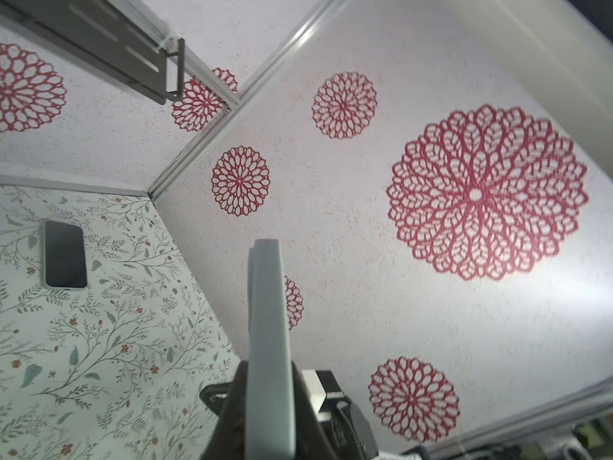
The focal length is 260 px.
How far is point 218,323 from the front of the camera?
0.75 m

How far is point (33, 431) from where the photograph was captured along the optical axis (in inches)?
11.89

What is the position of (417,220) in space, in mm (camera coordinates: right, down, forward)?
(277, -23, 714)

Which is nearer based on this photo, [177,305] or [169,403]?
[169,403]

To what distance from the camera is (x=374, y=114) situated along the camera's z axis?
28.44 inches

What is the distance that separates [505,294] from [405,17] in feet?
2.23

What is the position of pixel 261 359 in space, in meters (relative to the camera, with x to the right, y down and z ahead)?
(-0.013, 0.032, 0.067)

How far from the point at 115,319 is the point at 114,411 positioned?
159 mm

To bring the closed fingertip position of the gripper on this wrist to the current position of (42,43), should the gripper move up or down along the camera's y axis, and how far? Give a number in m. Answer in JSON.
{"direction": "up", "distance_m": 0.336}

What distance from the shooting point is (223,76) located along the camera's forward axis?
0.67 meters

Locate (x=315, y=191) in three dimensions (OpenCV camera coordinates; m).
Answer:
(0.017, -0.107, 0.762)

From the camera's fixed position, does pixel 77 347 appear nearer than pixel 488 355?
Yes

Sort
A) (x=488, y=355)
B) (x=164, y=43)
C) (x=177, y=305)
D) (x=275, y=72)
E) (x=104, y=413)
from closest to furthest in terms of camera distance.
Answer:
(x=104, y=413)
(x=164, y=43)
(x=177, y=305)
(x=488, y=355)
(x=275, y=72)

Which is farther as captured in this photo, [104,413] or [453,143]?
[453,143]

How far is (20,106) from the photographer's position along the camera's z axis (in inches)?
15.43

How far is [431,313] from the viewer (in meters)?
0.72

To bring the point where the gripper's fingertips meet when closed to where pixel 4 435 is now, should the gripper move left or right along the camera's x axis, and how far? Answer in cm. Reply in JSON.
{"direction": "left", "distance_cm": 37.4}

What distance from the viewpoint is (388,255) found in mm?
731

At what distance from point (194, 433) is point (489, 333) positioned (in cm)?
70.7

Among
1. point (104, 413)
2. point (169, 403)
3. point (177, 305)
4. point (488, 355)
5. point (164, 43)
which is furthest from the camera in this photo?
point (488, 355)

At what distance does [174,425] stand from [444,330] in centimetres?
65.9

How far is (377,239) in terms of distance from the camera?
28.93 inches

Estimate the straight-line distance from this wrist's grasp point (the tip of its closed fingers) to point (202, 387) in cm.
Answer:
61.9

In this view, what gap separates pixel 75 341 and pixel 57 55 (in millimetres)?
470

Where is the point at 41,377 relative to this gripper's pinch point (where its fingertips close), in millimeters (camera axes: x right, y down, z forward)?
(-390, 162, 243)

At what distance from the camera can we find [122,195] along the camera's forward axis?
2.280 ft

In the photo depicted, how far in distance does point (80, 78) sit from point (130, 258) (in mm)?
381
